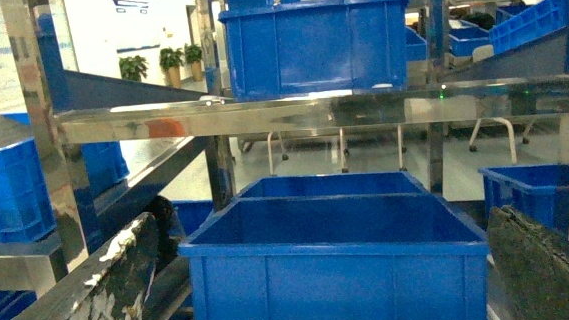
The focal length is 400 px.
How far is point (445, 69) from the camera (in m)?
1.08
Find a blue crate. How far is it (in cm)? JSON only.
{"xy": [371, 274], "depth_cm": 58.5}
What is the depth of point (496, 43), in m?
1.10
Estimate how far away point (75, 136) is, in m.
0.52
